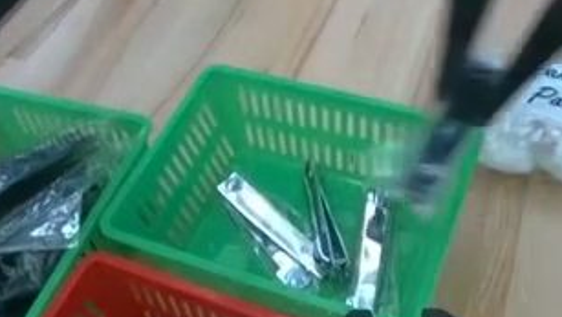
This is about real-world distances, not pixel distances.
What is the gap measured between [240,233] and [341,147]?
71 mm

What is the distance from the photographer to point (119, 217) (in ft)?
0.92

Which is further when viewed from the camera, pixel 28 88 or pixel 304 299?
pixel 28 88

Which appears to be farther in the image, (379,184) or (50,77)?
(50,77)

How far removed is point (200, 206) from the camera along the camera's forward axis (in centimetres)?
33.2

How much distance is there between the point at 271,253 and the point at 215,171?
0.207 ft

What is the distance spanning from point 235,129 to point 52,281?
13.3cm

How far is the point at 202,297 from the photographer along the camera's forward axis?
0.803 ft

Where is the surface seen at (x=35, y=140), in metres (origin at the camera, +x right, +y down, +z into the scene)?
(-0.139, -0.009, 0.362)

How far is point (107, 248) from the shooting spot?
0.912 ft

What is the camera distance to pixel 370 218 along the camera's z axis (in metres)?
0.31

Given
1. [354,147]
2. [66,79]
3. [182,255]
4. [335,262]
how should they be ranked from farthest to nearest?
[66,79] > [354,147] > [335,262] > [182,255]

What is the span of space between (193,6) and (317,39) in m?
0.10

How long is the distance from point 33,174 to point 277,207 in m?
0.12

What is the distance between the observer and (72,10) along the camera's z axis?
0.48 meters

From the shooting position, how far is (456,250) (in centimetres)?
30.0

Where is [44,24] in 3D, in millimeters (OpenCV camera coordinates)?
(-173, -97, 476)

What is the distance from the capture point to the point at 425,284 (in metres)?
0.23

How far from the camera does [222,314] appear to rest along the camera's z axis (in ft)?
0.81

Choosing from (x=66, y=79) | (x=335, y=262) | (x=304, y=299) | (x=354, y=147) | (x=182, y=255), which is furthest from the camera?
(x=66, y=79)

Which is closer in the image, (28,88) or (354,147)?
(354,147)

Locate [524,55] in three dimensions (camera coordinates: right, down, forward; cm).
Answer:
(8.7, -3.7, 20.8)

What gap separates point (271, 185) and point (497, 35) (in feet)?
0.61
